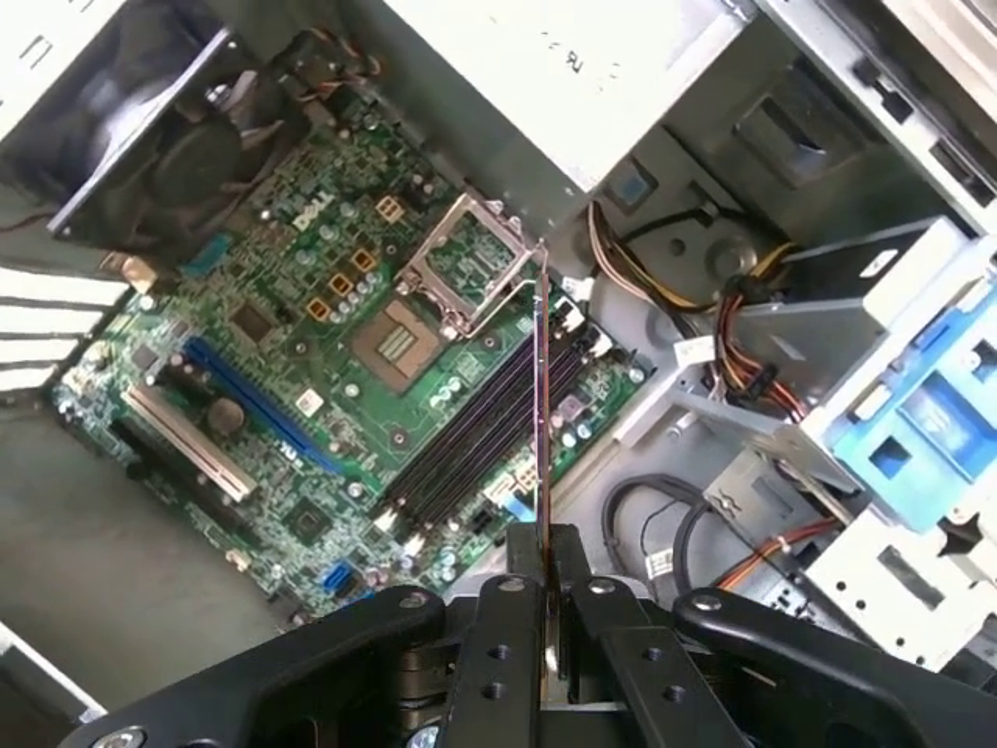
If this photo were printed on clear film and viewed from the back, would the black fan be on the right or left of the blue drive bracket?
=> right
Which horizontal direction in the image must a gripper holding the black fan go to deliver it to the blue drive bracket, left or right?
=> right
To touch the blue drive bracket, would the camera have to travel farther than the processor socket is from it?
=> no
